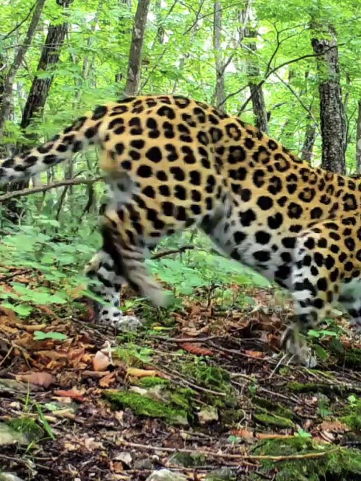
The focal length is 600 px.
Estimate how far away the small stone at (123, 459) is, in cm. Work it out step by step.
Edges: (114, 457), (131, 463)
Physical span ~ 8.4 cm
Apparent span = sqrt((131 - 114)**2 + (463 - 457)**2) = 18 px
Depth = focal length * physical span / apparent span = 600 * 8.4 / 18 = 280.0 cm
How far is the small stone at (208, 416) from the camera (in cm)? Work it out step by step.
Edges: (197, 417), (218, 412)
Physical span ~ 12.1 cm
Apparent span = sqrt((218 - 197)**2 + (417 - 412)**2) = 22 px
Depth = focal length * physical span / apparent span = 600 * 12.1 / 22 = 330.0 cm
